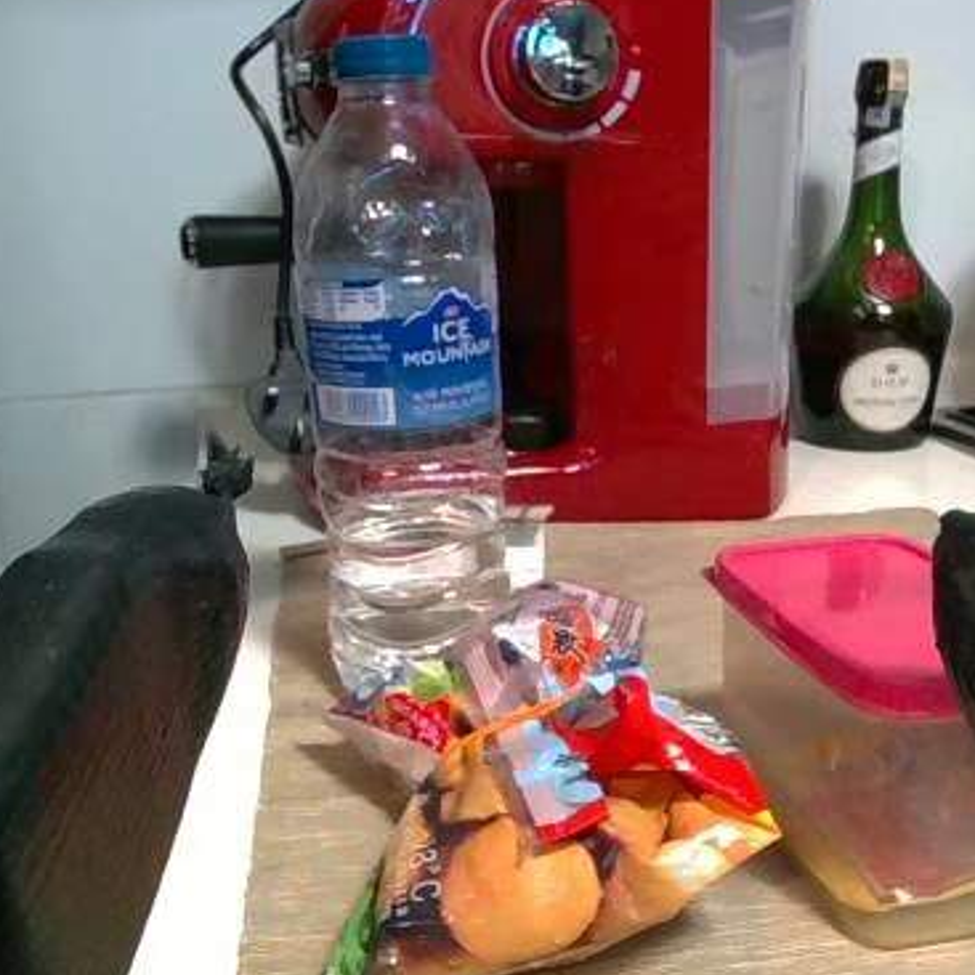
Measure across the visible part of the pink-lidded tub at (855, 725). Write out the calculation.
Real size ≈ 10.4 cm
Endpoints: (797, 540), (923, 941)
Size in pixels = √((923 - 797)² + (941 - 540)²) = 420 px
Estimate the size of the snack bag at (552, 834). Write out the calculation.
Real size ≈ 9.4 cm
Endpoints: (347, 924), (736, 754)
Size in pixels = √((736 - 347)² + (924 - 754)²) = 425 px
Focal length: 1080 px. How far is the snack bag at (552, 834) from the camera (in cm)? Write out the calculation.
Distance from the camera = focal length × real size / size in pixels = 1080 × 9.4 / 425 = 23.9 cm
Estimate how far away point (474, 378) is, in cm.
32.8
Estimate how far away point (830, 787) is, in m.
0.24
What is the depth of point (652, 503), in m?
0.55
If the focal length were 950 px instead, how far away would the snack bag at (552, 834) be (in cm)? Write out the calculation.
Distance from the camera = focal length × real size / size in pixels = 950 × 9.4 / 425 = 21.0 cm
